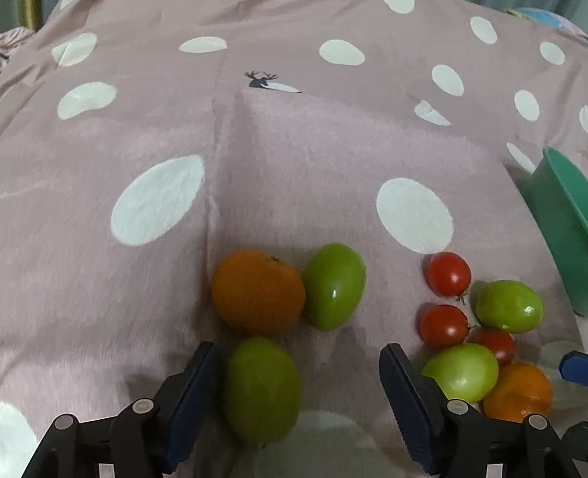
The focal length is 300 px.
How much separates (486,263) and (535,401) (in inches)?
4.86

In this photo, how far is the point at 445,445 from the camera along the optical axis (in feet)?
0.185

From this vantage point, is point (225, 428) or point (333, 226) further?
point (333, 226)

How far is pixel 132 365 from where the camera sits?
4.06 inches

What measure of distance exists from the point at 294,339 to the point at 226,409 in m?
0.058

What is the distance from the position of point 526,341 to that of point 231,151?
0.258 m

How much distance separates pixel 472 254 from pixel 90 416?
0.894 ft

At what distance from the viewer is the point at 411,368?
3.46 inches

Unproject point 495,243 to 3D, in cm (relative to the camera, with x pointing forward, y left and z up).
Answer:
(21.3, -17.3, 0.0)

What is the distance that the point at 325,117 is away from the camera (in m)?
0.239

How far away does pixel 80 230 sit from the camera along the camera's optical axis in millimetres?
154

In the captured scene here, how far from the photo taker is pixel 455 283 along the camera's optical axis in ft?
0.554

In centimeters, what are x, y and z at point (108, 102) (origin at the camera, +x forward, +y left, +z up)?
(23.5, 18.6, 14.4)

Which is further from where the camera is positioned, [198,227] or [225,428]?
[198,227]

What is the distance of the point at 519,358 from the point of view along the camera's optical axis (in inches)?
6.27

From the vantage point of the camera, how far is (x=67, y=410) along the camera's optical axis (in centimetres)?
9.3

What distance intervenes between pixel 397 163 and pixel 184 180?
178mm

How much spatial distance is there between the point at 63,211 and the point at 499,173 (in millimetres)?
389

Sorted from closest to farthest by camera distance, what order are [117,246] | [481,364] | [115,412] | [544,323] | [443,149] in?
[115,412] < [481,364] < [117,246] < [544,323] < [443,149]

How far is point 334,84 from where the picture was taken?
1.097 feet

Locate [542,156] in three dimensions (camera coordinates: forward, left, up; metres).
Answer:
(0.415, -0.481, 0.180)

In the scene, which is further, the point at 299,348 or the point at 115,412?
the point at 299,348

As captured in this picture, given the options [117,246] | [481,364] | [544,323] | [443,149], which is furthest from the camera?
[443,149]
